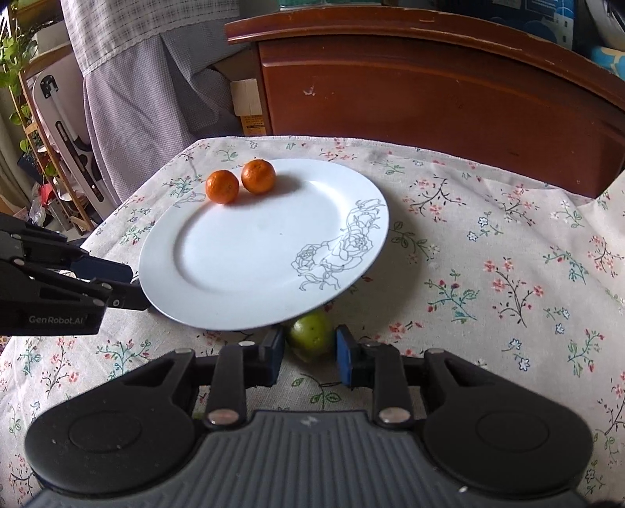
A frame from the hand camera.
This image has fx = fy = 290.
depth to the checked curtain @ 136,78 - 0.393 m
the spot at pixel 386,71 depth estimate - 0.236 m
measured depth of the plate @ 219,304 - 0.186 m
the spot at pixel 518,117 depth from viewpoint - 0.203 m
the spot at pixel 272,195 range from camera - 0.270 m
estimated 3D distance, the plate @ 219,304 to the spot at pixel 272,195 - 0.126 m
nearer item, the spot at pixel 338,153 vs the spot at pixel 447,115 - The spot at pixel 447,115
